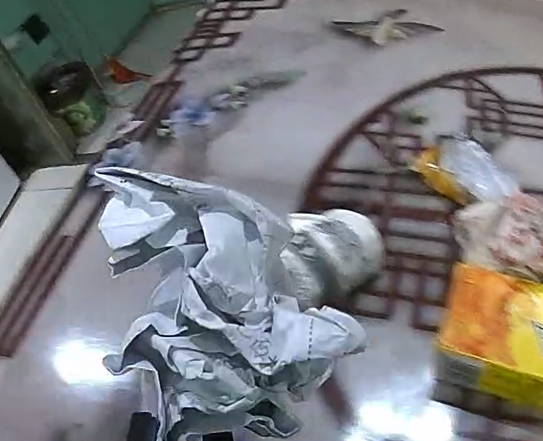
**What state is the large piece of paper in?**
Crumpled

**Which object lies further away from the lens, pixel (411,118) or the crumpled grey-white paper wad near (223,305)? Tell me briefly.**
Pixel (411,118), by depth.

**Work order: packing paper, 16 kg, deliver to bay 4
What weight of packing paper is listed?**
The listed weight of packing paper is 16 kg.

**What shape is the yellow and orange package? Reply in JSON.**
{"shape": "rectangular box"}

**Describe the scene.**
A large wad of grey-white paper is in the foreground, above a shiny, light-coloured surface decorated with dark red lattice patterns, flowers and a bird. To the right are a yellow and orange box and some plastic packaging. A green wall and a dark container are visible at the upper left.

